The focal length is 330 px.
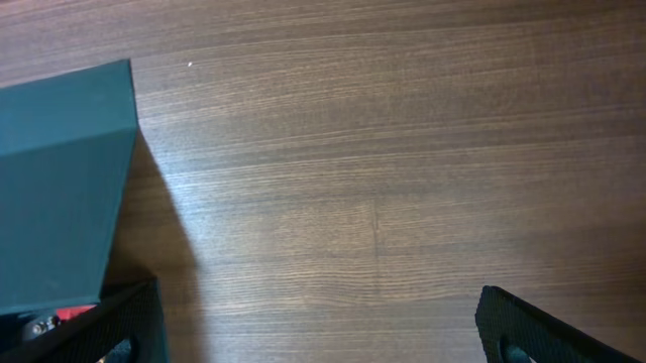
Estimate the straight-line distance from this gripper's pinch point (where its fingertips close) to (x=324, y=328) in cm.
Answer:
25.6

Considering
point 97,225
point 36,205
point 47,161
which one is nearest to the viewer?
point 97,225

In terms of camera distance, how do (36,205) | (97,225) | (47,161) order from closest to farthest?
(97,225), (36,205), (47,161)

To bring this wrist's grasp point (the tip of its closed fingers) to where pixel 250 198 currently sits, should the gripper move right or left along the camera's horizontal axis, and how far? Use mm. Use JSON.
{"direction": "left", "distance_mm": 71}

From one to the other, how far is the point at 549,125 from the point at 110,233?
42.0 cm

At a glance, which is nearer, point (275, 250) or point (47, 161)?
point (275, 250)

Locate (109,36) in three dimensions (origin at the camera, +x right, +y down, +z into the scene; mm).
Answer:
(-237, -162, 365)

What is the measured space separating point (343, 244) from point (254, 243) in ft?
0.30

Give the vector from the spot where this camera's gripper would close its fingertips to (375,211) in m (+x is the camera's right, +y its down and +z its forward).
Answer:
(0.056, -0.005, 0.229)

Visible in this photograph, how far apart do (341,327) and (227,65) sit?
0.29 metres

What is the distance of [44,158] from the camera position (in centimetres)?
35.9

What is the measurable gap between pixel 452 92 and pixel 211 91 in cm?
24.8

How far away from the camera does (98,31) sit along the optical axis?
367 mm

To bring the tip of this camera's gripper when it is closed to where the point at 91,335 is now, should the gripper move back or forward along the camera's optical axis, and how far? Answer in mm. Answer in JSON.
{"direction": "back", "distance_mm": 28}

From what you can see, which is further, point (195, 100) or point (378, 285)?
point (195, 100)

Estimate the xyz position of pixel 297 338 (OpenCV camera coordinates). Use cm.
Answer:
(-2.3, 15.9, 32.8)

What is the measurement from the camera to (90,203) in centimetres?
31.5

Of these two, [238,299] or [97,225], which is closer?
[97,225]

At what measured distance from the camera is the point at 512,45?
0.32 m

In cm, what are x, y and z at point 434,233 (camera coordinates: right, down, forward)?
(11.1, 5.1, 31.7)

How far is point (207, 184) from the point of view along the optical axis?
0.34 metres

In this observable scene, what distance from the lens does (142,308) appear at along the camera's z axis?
86 mm

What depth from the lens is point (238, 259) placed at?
1.108 ft

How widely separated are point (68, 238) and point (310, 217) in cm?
22.6

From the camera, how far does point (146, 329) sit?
3.47 inches

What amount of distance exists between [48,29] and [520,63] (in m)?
0.51

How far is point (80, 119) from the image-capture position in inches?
14.34
